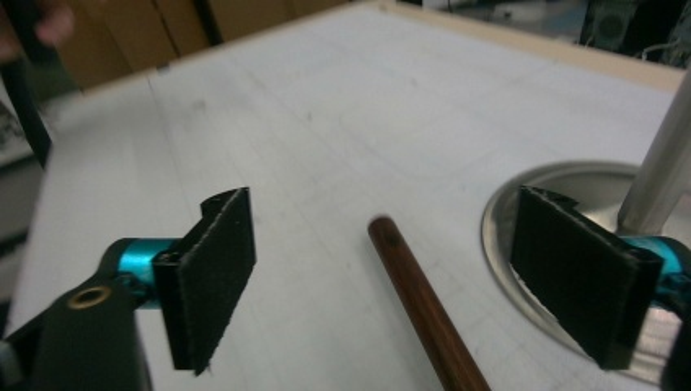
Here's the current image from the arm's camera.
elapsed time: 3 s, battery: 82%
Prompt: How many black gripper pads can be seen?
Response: Two

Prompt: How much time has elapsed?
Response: 3 s

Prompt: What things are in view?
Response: A two-padded gripper, a brown wooden rod, a round metal piece with a metal post, and a white tabletop are in view.

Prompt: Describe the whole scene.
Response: A gripper with two black pads is held over a white tabletop. A dark brown wooden rod lies between the pads, and a round silver metal piece with an upright metal post is on the right. The background is blurry.

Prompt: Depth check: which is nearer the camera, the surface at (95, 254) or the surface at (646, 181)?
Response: The surface at (646, 181).

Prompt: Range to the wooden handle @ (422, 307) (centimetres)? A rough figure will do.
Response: 17 cm.

